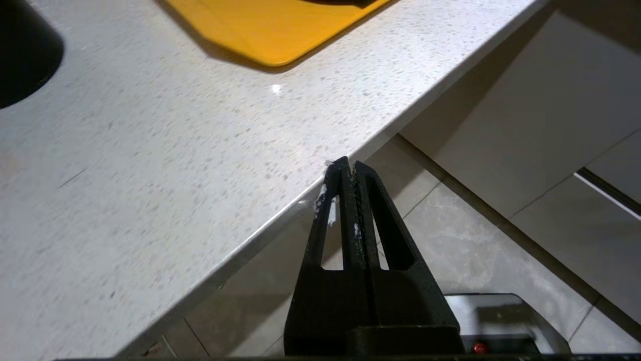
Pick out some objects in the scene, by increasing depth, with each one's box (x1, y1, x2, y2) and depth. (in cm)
- yellow tray: [167, 0, 391, 67], 35.6 cm
- white cabinet: [401, 12, 641, 218], 64.6 cm
- black object: [576, 167, 641, 217], 73.9 cm
- white cabinet: [512, 175, 641, 322], 82.8 cm

